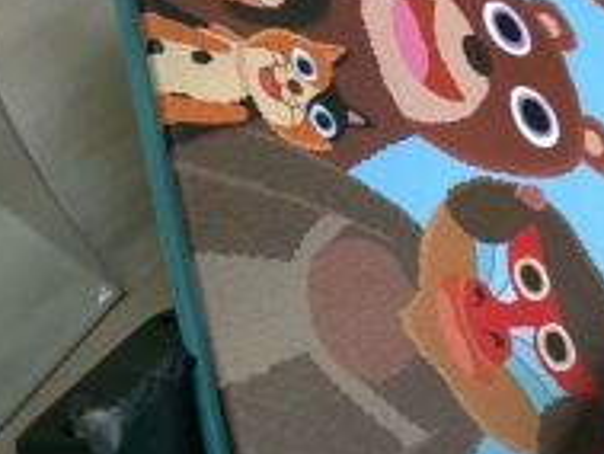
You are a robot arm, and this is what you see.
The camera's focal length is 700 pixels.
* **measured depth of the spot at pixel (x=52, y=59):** 18 centimeters
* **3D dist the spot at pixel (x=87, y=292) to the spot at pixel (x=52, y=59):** 6 centimeters
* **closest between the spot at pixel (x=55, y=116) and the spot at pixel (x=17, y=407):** the spot at pixel (x=17, y=407)
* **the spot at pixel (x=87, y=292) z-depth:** 16 centimeters
